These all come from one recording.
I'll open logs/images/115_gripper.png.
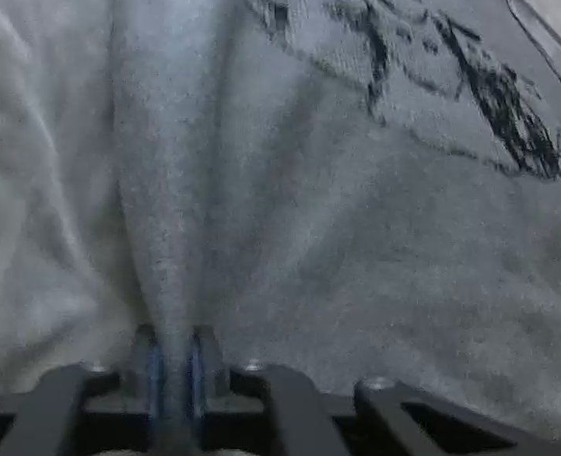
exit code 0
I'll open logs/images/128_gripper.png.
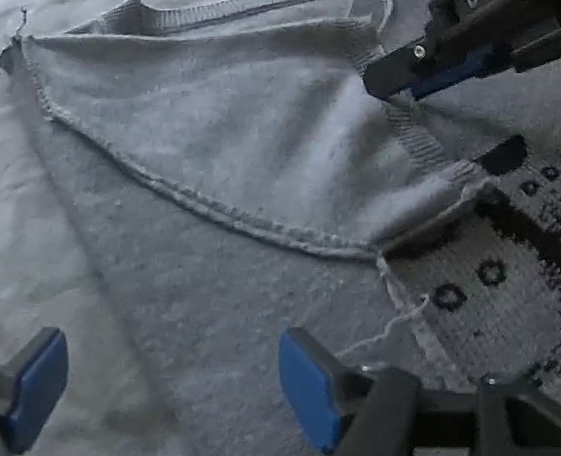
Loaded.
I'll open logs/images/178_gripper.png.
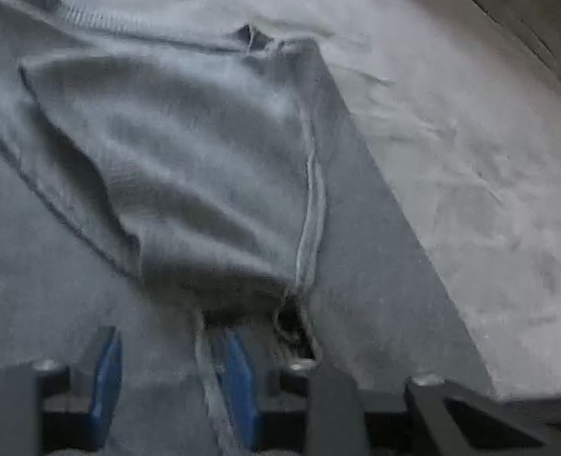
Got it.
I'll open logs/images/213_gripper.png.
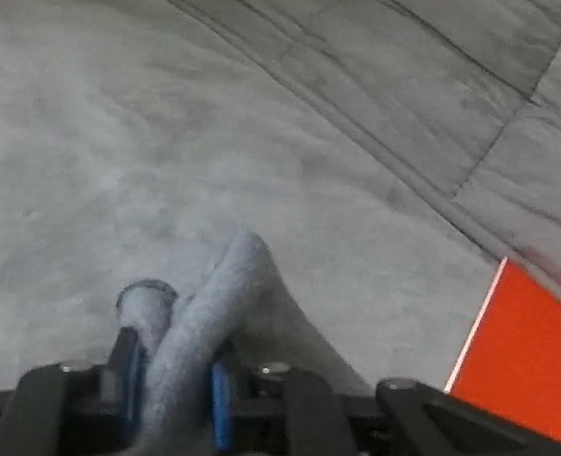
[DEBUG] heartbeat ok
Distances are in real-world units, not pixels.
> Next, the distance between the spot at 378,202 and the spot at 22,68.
212 millimeters
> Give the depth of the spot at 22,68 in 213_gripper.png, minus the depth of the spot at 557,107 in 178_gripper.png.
-448 millimeters
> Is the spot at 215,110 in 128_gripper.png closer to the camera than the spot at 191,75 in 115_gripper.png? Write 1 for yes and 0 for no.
0
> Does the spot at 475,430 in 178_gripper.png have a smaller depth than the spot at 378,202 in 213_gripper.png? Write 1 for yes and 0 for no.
1
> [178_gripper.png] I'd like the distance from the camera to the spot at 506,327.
339 millimeters
